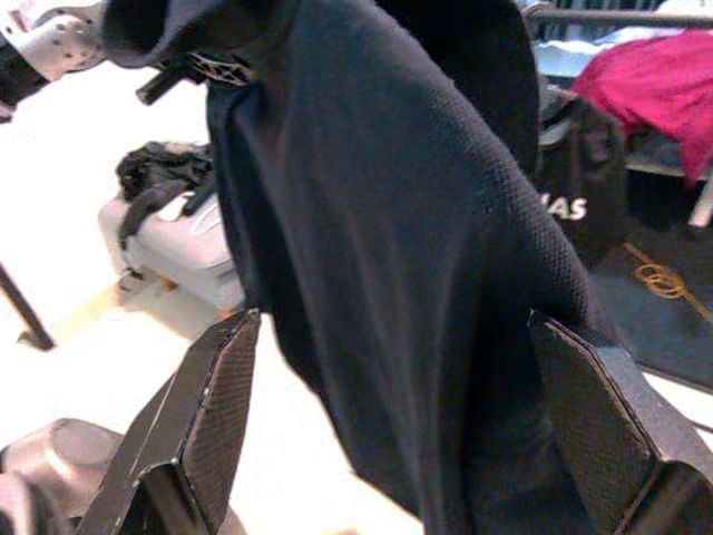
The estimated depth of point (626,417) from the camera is 7.1 cm.
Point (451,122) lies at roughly 10.9 cm from the camera.
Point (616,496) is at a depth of 7.4 cm.
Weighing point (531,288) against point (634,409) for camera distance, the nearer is point (634,409).
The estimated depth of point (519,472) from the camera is 12.4 cm.
